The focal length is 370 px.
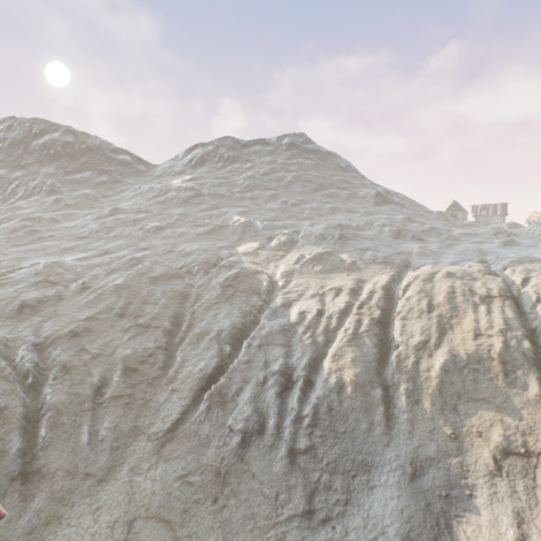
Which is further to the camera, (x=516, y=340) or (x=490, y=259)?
(x=490, y=259)

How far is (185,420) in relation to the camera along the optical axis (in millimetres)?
22482

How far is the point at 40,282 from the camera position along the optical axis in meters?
35.6

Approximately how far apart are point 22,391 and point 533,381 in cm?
3125

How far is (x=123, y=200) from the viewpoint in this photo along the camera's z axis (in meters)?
73.2

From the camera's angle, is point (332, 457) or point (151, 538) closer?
point (151, 538)

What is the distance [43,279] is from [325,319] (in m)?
28.6

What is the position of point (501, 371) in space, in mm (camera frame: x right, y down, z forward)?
(14156, 6187, 24423)

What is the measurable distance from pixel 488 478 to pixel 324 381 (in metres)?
9.36

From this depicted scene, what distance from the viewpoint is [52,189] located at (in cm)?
7526

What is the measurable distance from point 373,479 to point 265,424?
6.26 metres

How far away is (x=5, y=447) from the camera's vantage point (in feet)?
61.7

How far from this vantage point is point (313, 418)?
22.3 m

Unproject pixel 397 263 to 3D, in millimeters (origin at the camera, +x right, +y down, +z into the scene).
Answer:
(14219, -944, 43294)

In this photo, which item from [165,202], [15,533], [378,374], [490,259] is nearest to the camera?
[15,533]

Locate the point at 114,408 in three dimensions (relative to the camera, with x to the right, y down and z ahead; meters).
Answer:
(-9.84, 8.58, 22.57)

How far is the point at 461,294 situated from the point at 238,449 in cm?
2235

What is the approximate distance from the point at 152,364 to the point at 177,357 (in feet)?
6.22

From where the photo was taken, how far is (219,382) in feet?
80.4

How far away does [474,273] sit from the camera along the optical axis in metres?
35.8

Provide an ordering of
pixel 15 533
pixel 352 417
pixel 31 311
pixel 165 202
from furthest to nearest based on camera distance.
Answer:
pixel 165 202, pixel 31 311, pixel 352 417, pixel 15 533

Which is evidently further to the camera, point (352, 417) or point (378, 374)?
point (378, 374)

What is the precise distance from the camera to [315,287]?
1483 inches
